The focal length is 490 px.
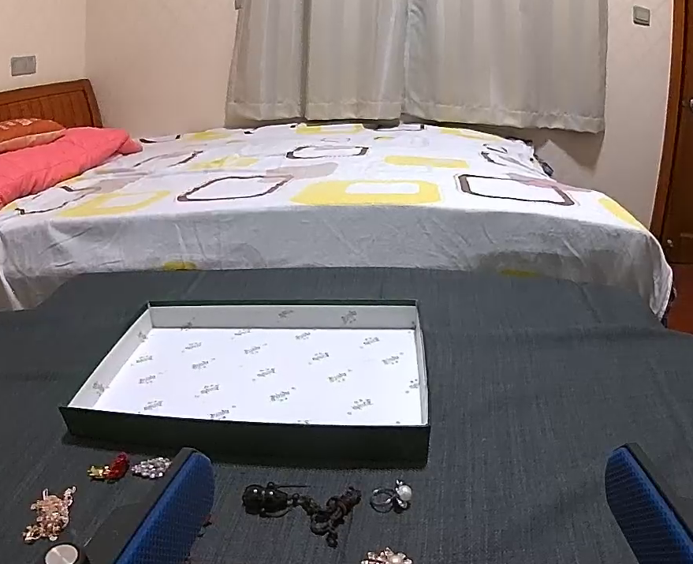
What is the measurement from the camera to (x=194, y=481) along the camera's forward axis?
0.337 ft

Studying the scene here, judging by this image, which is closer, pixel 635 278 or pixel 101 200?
pixel 635 278

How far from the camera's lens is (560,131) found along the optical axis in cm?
195.5

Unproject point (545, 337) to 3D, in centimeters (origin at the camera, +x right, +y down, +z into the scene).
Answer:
(22.1, 6.0, 50.4)

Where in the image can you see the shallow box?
(212, 416)

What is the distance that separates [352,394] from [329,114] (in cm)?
179.9

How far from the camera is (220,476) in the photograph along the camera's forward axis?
0.35 metres

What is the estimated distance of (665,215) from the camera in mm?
2006

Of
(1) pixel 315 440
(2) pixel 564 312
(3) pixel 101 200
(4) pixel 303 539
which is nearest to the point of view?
(4) pixel 303 539

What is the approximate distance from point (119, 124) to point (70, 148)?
84.3 centimetres

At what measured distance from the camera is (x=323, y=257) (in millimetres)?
781

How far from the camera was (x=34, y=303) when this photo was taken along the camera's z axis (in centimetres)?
89.8

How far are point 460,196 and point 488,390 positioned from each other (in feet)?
1.50

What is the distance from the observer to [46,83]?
6.189 feet

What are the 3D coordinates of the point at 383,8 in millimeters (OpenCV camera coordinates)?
(121, -1159, 1809)

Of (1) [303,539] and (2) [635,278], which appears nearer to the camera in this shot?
(1) [303,539]

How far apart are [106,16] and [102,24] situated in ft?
0.14

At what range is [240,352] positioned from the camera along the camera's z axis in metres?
0.51
